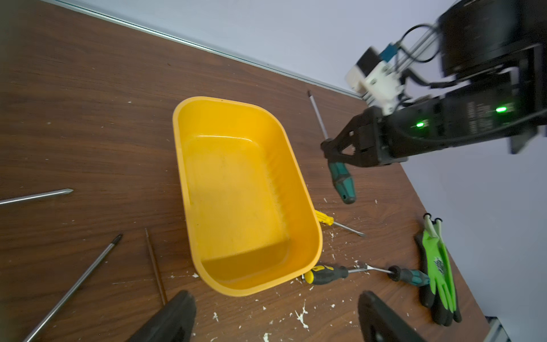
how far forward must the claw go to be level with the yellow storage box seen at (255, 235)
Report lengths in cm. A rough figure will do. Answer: around 16 cm
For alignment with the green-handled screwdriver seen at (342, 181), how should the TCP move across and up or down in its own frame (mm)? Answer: right: 112 mm and down: 49 mm
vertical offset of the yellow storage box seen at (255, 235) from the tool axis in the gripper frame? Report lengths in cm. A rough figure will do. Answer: down: 10 cm
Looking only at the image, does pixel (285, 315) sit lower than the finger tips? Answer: yep
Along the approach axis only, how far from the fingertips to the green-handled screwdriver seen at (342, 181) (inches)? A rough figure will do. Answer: around 9 in
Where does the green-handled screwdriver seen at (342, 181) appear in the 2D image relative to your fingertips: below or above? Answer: above
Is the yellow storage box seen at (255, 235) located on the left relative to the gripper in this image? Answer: yep
